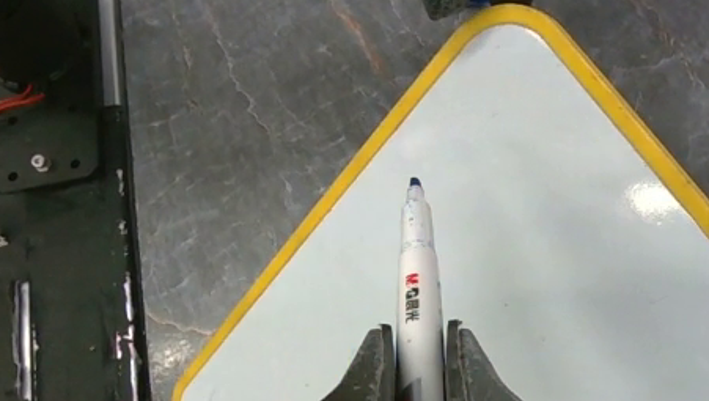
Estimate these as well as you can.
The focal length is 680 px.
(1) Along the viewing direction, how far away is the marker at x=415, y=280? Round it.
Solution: 15 centimetres.
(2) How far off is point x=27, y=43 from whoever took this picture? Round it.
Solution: 43 centimetres.
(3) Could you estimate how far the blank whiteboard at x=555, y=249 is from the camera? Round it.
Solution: 21 centimetres.
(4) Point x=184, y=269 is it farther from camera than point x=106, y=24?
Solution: Nope.
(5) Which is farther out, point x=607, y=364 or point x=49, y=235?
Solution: Point x=49, y=235.
